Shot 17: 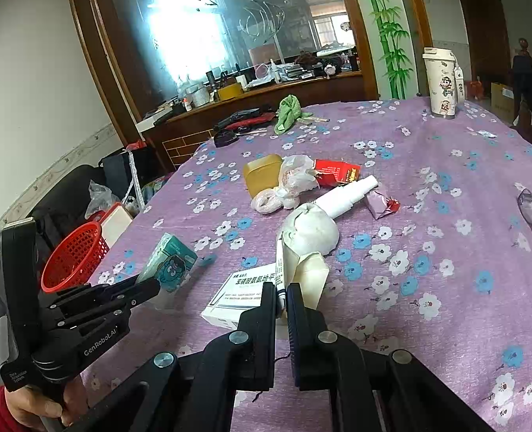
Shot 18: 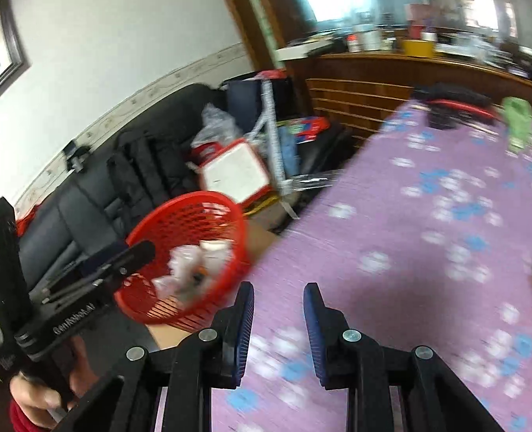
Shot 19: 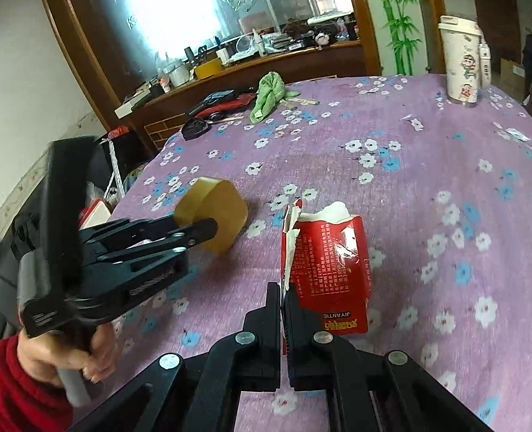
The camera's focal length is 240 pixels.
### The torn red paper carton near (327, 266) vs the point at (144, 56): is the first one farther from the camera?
No

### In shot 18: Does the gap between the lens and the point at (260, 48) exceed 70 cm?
Yes

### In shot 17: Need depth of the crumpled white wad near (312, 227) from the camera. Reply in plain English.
Estimated at 22.8 cm.

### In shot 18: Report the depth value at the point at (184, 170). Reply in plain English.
It's about 82.6 cm away.

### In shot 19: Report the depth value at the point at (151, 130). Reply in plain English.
Maybe 111.0 cm.

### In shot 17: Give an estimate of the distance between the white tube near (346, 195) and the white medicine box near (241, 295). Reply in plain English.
16.1 cm or so.

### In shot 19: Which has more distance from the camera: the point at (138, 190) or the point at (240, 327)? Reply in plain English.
The more distant is the point at (138, 190).

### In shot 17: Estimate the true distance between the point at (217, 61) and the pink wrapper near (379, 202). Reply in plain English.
The distance is about 115.7 cm.

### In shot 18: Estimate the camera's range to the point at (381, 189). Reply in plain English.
About 28.9 cm from the camera.

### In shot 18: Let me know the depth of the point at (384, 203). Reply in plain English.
Roughly 27.2 cm from the viewpoint.

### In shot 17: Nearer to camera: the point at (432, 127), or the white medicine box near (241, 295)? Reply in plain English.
Should be the white medicine box near (241, 295).

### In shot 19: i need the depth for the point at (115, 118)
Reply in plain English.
The depth is 125.5 cm.

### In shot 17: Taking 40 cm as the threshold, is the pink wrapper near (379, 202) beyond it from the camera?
No

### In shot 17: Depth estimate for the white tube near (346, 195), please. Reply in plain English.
The white tube near (346, 195) sits about 26.0 cm away.

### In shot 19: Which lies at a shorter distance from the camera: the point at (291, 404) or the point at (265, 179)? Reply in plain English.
The point at (291, 404) is in front.

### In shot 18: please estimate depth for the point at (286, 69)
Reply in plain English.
It's 104.6 cm away.

